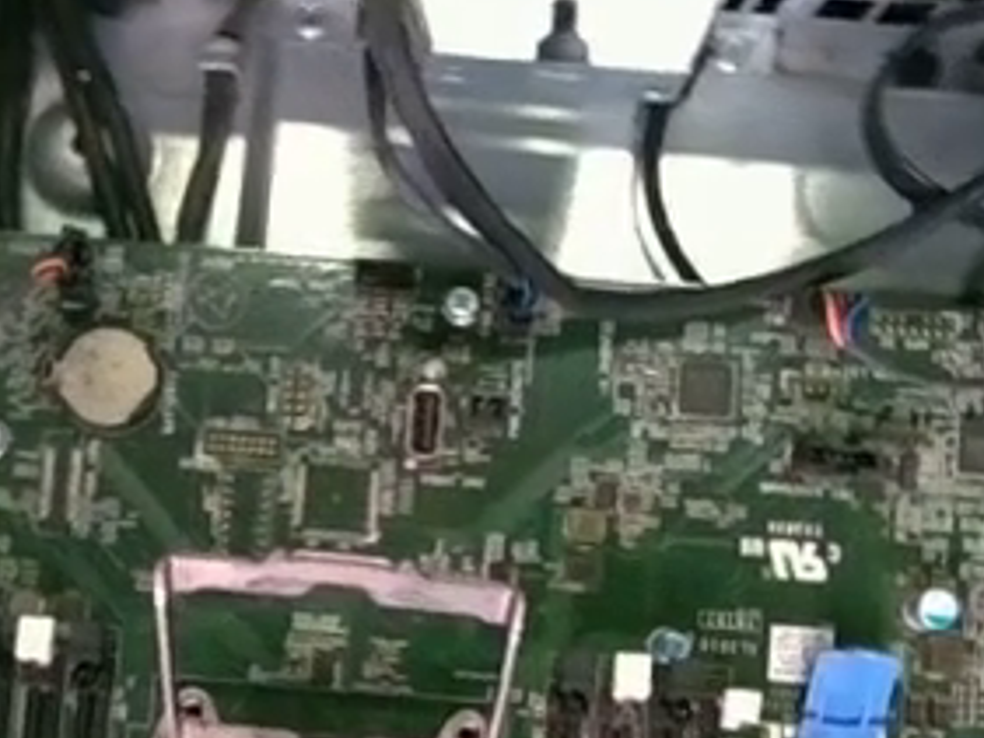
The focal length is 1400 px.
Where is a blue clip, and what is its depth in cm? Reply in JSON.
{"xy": [852, 683], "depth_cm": 27.5}
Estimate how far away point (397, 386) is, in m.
0.287
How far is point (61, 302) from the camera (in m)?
0.289
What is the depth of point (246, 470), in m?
0.286
